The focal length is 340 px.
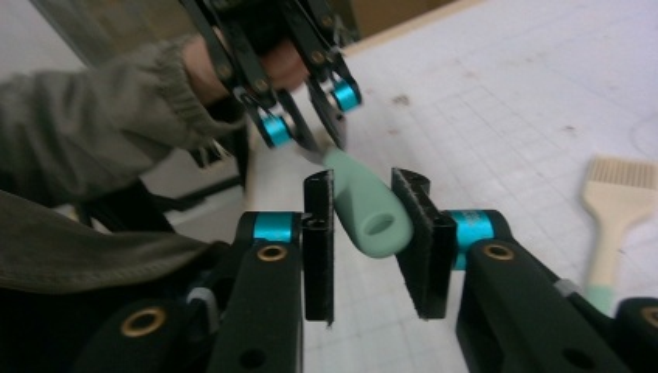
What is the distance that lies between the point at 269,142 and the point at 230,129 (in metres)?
0.176

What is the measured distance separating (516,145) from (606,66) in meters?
0.118

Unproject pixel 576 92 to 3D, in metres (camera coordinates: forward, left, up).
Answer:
(0.269, -0.199, 0.075)

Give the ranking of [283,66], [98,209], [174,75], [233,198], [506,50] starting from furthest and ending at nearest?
[233,198], [98,209], [506,50], [174,75], [283,66]

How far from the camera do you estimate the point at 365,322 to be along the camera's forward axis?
0.192 metres

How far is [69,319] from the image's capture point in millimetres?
282

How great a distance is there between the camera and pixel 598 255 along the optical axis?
0.557 ft

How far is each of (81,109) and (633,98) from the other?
1.544 ft

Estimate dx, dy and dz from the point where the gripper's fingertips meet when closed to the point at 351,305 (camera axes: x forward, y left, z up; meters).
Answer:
(0.091, -0.004, -0.066)

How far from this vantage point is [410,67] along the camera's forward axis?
401mm

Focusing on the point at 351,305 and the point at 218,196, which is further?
the point at 218,196

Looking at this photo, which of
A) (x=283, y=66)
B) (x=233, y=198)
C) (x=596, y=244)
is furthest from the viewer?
(x=233, y=198)

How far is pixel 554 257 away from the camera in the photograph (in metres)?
0.181

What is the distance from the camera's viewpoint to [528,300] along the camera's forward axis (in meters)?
0.054

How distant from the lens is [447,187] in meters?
0.244

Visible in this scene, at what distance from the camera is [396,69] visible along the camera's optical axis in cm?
41.2

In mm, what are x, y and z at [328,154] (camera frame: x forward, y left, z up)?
(170, 1, 16)

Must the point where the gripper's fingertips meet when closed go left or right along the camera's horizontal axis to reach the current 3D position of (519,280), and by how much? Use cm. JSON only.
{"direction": "right", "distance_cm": 2.4}

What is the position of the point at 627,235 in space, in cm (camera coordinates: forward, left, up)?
(17.6, -15.6, -2.6)

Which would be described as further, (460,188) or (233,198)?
(233,198)

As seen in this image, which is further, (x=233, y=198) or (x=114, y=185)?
(x=233, y=198)

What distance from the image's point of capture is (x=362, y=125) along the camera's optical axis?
1.135ft

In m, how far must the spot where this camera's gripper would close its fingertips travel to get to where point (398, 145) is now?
0.199

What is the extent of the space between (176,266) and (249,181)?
0.153m

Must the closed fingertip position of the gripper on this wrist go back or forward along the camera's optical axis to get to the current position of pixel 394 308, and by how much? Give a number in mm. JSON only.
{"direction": "forward", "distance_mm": 80}

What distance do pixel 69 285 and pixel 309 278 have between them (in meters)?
0.329

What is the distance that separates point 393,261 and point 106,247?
32.2 centimetres
